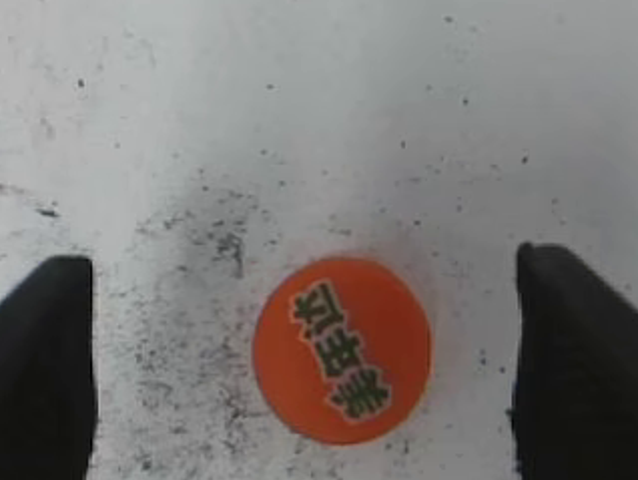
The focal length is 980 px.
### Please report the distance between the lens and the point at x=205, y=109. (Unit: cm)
Maybe 17.2 centimeters.

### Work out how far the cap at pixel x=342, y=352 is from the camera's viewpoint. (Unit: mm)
Around 157 millimeters.

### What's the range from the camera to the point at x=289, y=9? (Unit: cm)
Looks like 17.2 centimeters.

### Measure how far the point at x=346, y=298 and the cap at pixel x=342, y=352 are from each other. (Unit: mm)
Just about 8 millimeters.

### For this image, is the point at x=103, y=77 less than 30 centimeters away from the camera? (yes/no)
Yes

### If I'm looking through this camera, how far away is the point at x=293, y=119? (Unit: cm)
Roughly 17.1 centimeters.

